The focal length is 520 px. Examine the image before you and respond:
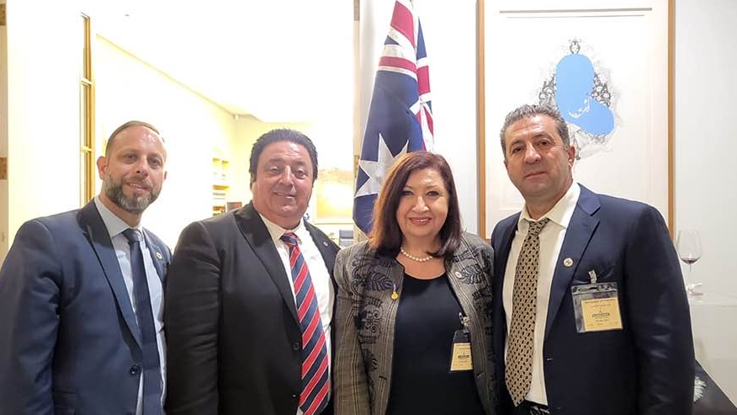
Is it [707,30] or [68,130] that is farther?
[68,130]

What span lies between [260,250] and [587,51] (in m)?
1.81

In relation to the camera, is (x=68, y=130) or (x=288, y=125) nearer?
(x=68, y=130)

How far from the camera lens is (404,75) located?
2388mm

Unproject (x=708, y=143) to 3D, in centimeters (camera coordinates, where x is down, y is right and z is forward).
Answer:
(-30, 161, 246)

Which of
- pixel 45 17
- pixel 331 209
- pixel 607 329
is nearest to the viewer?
pixel 607 329

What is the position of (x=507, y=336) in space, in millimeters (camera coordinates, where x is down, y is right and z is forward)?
(427, 461, 1721)

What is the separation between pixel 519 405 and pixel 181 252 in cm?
121

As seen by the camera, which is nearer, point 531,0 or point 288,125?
point 531,0

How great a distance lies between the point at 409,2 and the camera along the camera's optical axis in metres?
2.41

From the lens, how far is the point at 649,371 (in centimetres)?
149

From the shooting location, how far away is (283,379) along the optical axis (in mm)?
1686

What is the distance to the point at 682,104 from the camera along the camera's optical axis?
2.47 meters

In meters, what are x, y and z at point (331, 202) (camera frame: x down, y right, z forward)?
(-0.08, -0.60, 8.54)

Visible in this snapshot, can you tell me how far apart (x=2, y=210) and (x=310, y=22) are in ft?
8.98

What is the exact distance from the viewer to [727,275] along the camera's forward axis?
2.46m

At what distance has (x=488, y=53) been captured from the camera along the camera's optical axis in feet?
8.21

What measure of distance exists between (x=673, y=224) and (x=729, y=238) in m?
0.28

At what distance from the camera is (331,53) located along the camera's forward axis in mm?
5239

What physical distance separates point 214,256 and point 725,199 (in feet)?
7.63

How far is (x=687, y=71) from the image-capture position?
247 cm

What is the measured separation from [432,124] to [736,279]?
1.61 metres

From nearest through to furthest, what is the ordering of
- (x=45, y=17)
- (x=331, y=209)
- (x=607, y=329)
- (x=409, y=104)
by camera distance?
(x=607, y=329) < (x=409, y=104) < (x=45, y=17) < (x=331, y=209)
